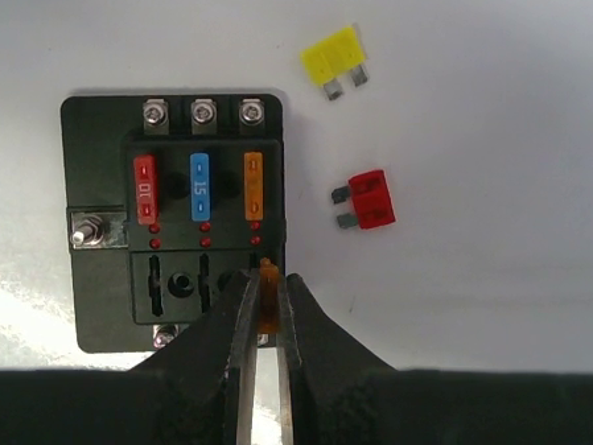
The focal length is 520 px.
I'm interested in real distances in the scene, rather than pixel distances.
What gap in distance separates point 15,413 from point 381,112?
0.16m

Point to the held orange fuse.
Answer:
(270, 309)

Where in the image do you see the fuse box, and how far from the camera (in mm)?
(103, 284), 170 mm

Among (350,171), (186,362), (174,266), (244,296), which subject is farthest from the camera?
(350,171)

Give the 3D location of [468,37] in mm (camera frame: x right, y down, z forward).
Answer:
(58, -62, 176)

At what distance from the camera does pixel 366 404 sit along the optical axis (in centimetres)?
4.1

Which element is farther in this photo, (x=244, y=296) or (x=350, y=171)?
(x=350, y=171)

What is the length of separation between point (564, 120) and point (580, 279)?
0.06 m

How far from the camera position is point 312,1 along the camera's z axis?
0.17 m

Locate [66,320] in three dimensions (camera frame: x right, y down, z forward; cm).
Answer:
(-8.0, 3.4, 17.7)

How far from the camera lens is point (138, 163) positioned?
0.14 metres

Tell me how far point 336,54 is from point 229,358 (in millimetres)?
119

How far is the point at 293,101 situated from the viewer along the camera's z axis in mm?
173

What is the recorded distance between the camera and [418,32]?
0.571 feet

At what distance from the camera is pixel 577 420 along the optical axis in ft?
0.11

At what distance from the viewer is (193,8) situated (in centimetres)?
16.5

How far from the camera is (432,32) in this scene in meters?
0.17

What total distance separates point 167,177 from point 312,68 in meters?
0.06

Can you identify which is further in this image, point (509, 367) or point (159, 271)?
point (509, 367)
